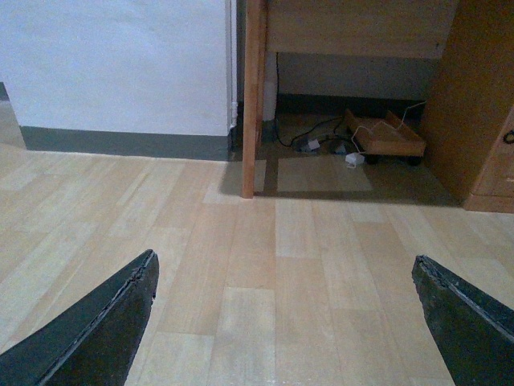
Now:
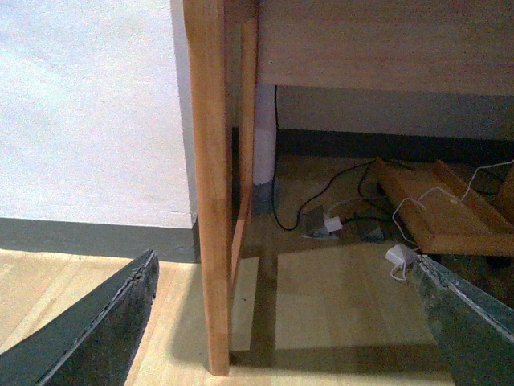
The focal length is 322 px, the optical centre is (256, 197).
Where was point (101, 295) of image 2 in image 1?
on the gripper
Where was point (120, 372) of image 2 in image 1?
on the gripper
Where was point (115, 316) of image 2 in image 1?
on the gripper
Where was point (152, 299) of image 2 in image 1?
on the gripper
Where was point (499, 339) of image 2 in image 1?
on the gripper
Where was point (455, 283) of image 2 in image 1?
on the gripper
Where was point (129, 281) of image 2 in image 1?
on the gripper
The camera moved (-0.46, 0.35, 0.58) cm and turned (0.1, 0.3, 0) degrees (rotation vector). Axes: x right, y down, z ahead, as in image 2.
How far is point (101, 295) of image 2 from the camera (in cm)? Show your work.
Same point in image 1: it moves with the camera, so can't triangulate
Depth: about 7.7 cm
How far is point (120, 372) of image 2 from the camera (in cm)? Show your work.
Same point in image 1: it moves with the camera, so can't triangulate
Depth: about 8.1 cm
